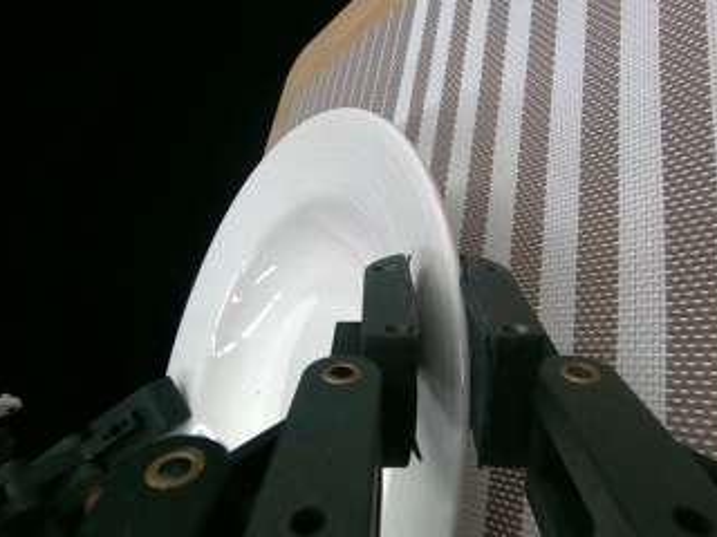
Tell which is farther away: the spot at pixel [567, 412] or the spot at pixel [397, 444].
the spot at pixel [397, 444]
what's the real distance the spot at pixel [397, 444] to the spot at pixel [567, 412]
31 mm
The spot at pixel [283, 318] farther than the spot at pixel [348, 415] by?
158 mm
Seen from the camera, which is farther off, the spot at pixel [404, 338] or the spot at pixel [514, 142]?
the spot at pixel [514, 142]
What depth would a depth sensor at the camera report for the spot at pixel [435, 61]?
219 mm
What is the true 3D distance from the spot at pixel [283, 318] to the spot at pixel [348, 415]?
161 mm
